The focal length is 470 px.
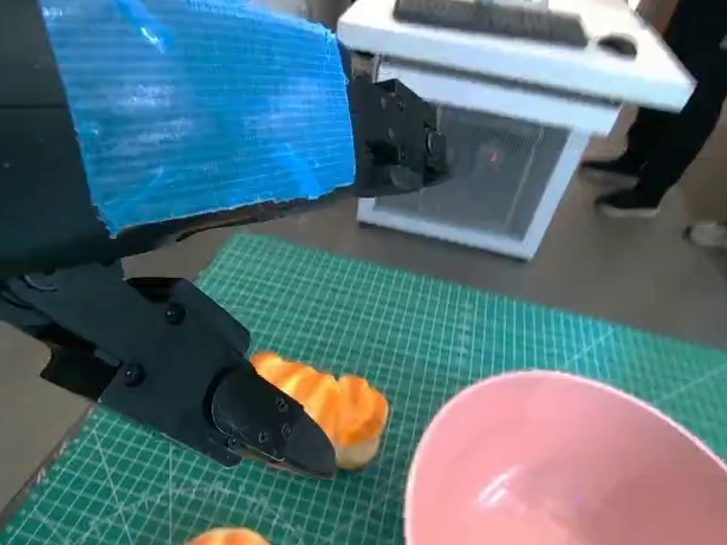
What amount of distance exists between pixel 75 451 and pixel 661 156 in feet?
6.699

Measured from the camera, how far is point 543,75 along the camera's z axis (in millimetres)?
943

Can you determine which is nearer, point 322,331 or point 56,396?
point 322,331

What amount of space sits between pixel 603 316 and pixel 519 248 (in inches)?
13.78

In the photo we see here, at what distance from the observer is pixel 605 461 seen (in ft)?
0.973

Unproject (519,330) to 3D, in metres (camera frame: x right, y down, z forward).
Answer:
(0.151, 0.056, 0.447)

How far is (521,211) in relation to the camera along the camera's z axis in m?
1.568

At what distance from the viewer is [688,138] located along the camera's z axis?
65.54 inches

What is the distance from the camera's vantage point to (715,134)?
2770 mm

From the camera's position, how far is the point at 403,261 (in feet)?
5.256

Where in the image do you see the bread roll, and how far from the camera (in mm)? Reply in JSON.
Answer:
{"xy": [328, 409], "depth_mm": 313}

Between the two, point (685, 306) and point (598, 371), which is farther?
point (685, 306)

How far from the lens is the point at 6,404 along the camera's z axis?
1.043 metres

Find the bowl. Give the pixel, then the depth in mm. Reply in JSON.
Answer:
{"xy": [575, 474], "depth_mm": 307}

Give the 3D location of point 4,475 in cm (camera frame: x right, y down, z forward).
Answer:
(-73.3, 41.5, 93.2)

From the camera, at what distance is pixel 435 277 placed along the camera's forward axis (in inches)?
61.46

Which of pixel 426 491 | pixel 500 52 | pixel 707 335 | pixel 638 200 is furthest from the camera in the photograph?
pixel 638 200

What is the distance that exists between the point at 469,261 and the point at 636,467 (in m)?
1.380

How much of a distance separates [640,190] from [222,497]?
2099 millimetres
